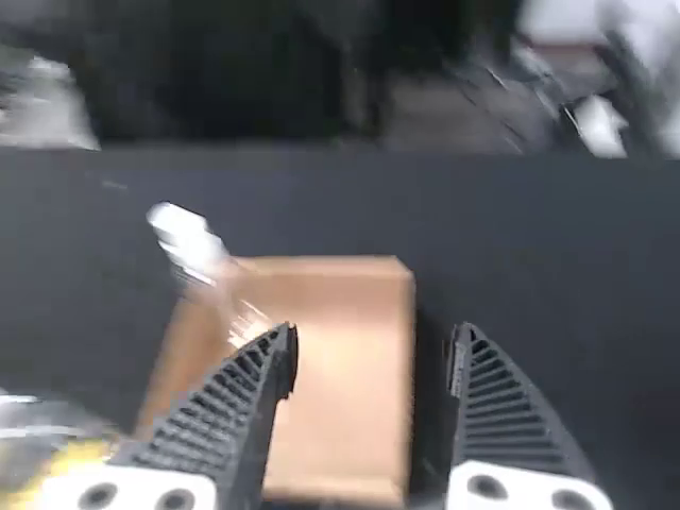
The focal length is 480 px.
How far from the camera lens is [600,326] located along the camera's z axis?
341mm

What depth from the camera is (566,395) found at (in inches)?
12.60

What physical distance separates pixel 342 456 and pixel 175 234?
176 millimetres

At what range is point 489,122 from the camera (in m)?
1.434

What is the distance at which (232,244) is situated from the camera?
0.431 m

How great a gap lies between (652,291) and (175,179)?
0.424m

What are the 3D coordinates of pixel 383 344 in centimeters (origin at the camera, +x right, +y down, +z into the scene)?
(3.6, 6.9, 35.0)

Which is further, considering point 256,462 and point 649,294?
point 649,294

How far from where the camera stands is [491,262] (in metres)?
0.381

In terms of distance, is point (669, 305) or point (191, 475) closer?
point (191, 475)

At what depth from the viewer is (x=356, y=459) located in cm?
30.9

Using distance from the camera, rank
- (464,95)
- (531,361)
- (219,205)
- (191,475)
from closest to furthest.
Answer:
(191,475) → (531,361) → (219,205) → (464,95)

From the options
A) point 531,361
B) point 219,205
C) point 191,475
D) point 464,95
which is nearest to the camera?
point 191,475

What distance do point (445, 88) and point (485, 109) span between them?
153 mm

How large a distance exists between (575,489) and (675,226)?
38.0 cm

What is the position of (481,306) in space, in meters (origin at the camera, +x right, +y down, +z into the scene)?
(0.111, 0.043, 0.362)

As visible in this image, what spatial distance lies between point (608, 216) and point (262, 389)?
37.3 centimetres

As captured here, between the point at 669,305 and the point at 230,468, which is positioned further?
the point at 669,305

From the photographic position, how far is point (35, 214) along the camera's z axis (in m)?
0.490

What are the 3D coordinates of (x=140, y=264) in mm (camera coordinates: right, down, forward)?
(-174, 13, 435)

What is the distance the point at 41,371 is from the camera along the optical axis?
0.390 m

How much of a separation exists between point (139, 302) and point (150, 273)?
28 millimetres

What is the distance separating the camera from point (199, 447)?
85 mm
